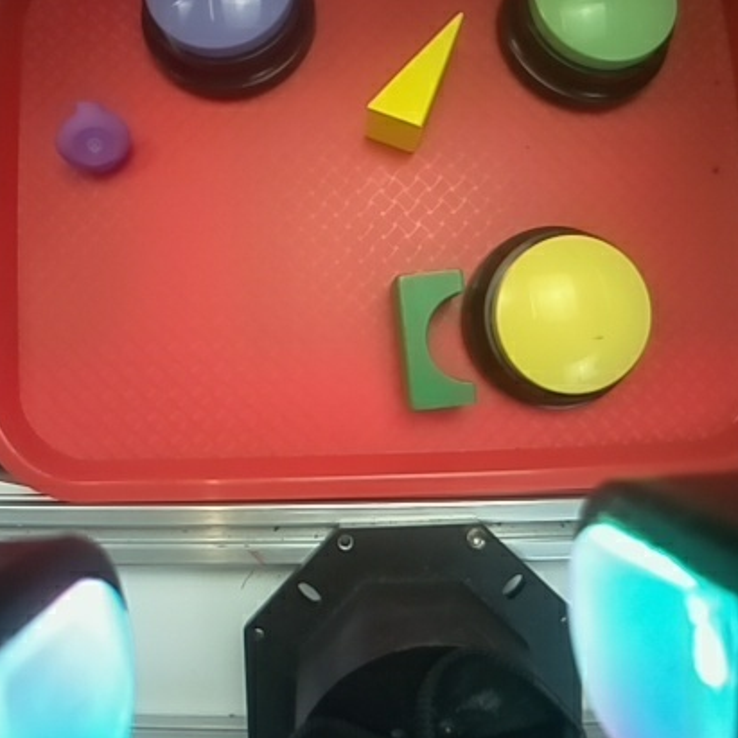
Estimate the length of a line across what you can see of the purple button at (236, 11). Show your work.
True size ~ 7.8 cm
Opposite edges: (144, 11), (311, 11)
Size in the image = 311 - 144 = 167 px
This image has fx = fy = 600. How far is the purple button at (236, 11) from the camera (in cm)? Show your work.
Distance from the camera = focal length * true size / size in the image = 600 * 7.8 / 167 = 28.0 cm
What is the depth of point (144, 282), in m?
0.29
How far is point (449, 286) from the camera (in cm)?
26.5
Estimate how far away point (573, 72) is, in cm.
27.6
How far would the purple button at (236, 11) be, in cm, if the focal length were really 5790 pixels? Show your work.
Distance from the camera = focal length * true size / size in the image = 5790 * 7.8 / 167 = 270.4 cm
